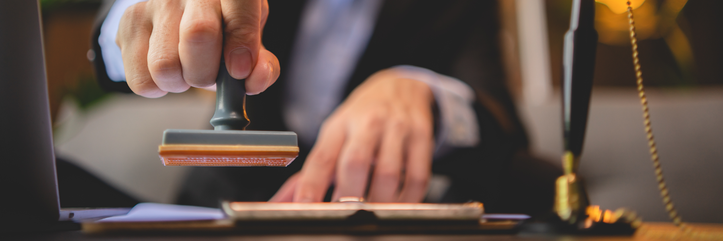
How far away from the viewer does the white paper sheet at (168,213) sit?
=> 0.269 meters, roughly.
